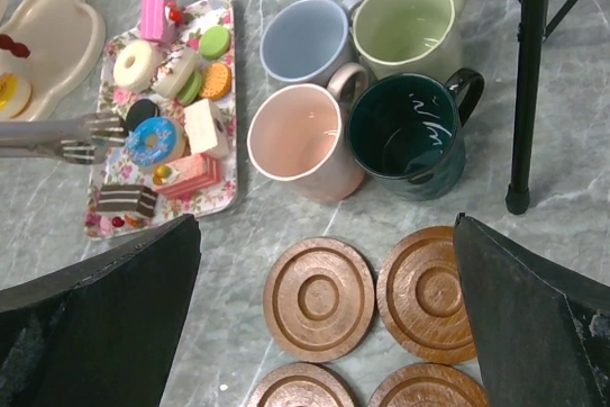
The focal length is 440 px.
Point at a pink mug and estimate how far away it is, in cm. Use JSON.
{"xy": [297, 144], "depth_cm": 42.6}
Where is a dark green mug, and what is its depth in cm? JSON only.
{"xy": [404, 135], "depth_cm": 40.7}
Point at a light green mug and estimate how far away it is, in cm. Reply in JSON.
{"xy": [404, 30], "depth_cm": 41.5}
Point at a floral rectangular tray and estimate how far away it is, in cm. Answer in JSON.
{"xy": [212, 11], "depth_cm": 58.3}
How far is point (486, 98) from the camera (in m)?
0.41
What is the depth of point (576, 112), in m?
0.38
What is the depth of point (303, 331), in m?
0.40
